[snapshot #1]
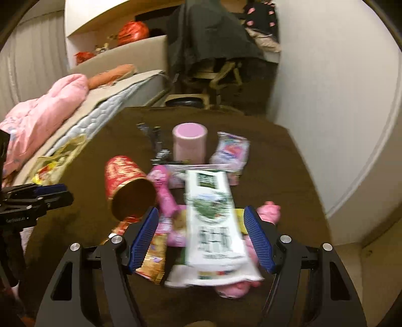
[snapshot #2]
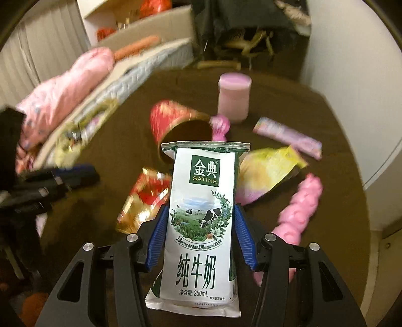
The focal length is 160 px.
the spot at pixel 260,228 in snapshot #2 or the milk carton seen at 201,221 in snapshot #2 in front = The spot at pixel 260,228 in snapshot #2.
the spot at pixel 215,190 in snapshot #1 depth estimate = 0.18 m.
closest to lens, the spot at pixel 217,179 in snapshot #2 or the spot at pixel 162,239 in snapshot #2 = The spot at pixel 162,239 in snapshot #2.
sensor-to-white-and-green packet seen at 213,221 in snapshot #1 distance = 0.15 m.
